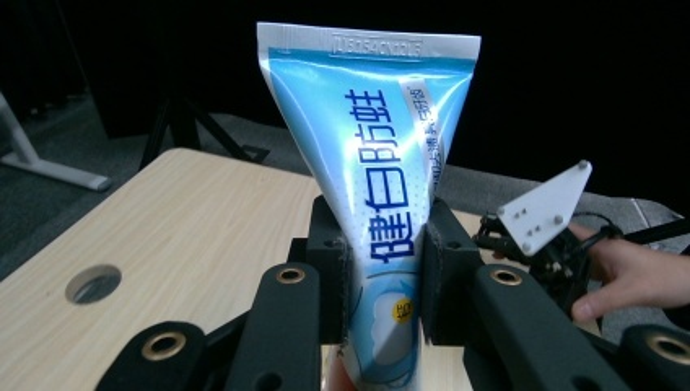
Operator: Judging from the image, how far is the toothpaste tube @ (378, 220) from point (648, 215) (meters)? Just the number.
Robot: 2.080
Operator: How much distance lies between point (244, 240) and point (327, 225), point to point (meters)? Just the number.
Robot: 0.357
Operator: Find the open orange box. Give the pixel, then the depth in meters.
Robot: not in view
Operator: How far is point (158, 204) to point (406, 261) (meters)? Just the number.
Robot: 0.446
